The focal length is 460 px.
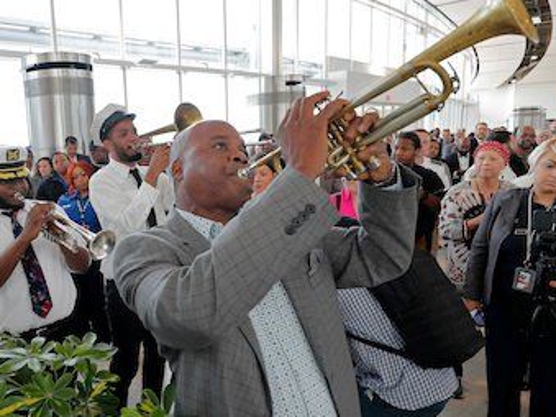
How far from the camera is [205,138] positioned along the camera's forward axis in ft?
4.16

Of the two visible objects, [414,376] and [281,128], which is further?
[414,376]

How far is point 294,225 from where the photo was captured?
1.00 meters

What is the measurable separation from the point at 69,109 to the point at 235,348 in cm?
775

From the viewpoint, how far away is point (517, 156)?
764cm

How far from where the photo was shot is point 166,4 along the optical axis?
9.70 metres

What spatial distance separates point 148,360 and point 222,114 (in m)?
9.41

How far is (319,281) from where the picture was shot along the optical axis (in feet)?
4.43

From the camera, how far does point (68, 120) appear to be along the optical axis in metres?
7.63

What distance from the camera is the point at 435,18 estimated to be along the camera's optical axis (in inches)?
794

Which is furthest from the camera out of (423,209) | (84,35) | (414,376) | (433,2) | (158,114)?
(433,2)

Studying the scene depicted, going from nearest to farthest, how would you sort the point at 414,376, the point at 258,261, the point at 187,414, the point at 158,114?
the point at 258,261, the point at 187,414, the point at 414,376, the point at 158,114

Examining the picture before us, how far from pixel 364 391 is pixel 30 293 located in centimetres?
166

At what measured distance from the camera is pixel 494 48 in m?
19.4

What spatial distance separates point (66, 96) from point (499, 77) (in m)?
23.9

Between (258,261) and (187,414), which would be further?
(187,414)

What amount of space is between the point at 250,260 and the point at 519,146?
8.44 m

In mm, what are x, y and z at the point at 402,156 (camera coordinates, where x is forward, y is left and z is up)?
(4394, -1078, 499)

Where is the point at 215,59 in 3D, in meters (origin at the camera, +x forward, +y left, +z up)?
(11.09, 1.68, 3.76)

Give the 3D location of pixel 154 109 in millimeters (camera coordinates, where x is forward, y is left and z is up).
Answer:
(10104, 2946, 2330)

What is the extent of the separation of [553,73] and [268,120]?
72.7ft

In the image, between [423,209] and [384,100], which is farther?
[423,209]

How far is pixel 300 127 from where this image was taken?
3.64ft
